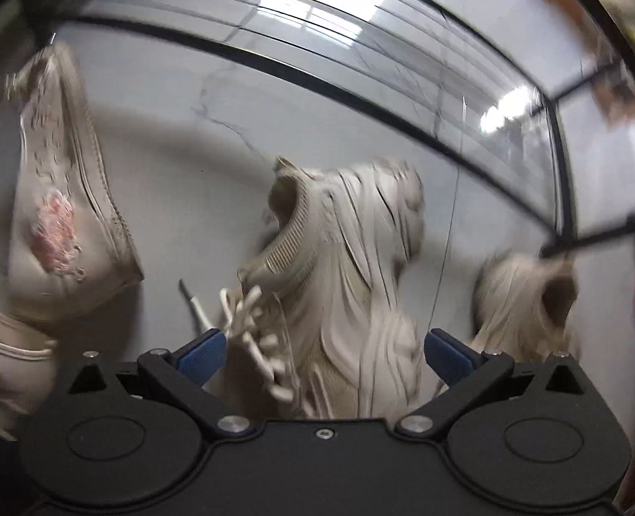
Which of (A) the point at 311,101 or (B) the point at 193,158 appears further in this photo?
(A) the point at 311,101

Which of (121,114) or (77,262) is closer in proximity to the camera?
(77,262)

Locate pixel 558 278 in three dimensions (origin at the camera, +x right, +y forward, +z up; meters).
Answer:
(0.234, 0.239, -0.020)

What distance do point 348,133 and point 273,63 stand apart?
10.5cm

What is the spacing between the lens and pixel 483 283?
316 mm

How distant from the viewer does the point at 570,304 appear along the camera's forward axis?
0.249m

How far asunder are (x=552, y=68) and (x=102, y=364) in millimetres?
1158

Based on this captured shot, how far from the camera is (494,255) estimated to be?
339mm

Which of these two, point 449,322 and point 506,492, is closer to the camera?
point 506,492

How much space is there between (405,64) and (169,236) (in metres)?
0.361

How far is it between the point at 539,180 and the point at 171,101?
0.533 m

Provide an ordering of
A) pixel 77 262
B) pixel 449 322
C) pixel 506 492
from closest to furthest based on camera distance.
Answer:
pixel 506 492 → pixel 77 262 → pixel 449 322

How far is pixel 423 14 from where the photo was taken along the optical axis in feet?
1.330

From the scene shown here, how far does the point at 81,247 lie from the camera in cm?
15.7

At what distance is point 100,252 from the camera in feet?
0.538

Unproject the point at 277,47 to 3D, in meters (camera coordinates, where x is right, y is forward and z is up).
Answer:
(-0.046, 0.291, 0.234)

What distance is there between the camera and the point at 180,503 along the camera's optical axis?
0.112ft

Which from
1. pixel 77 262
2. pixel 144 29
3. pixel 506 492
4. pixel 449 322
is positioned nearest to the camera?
pixel 506 492

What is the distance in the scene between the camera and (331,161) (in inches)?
11.18

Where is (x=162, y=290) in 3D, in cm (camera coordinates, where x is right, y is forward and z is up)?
(-11.8, 21.7, -2.4)

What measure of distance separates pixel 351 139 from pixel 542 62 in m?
0.827

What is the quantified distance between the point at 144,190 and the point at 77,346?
13.7cm

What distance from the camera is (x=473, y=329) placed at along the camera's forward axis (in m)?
0.308
